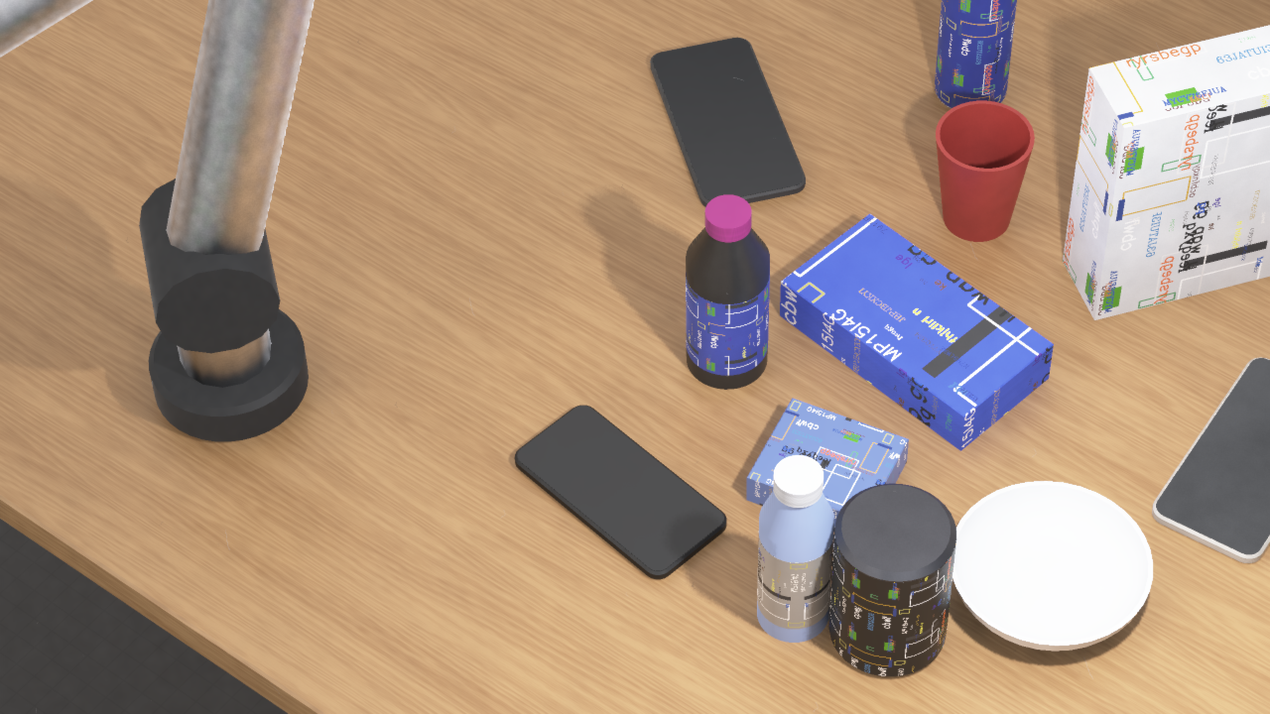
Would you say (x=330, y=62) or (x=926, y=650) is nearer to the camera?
(x=926, y=650)

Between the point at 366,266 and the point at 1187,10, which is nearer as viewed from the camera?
the point at 366,266

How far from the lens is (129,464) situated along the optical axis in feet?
6.547

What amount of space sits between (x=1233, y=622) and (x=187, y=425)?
2.282 ft

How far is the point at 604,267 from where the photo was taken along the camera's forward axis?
2101mm

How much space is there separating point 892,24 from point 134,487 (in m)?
0.679

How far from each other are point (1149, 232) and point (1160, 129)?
0.329 ft

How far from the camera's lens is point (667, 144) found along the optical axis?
7.142ft

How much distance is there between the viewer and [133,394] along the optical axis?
6.675 feet

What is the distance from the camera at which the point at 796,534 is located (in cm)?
181.3

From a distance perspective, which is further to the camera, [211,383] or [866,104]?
[866,104]

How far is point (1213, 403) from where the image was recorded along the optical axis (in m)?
2.014

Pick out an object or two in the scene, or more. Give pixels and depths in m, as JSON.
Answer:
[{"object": "can", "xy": [891, 579], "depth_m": 1.794}, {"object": "phone", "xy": [1226, 474], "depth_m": 1.964}]

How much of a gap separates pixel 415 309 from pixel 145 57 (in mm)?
332

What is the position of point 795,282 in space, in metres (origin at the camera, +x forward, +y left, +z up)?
(2.039, -0.109, 0.051)

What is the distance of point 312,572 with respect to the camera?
1.936m

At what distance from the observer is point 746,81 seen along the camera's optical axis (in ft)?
7.234

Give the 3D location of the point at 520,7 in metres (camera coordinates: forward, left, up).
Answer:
(2.272, 0.087, 0.265)
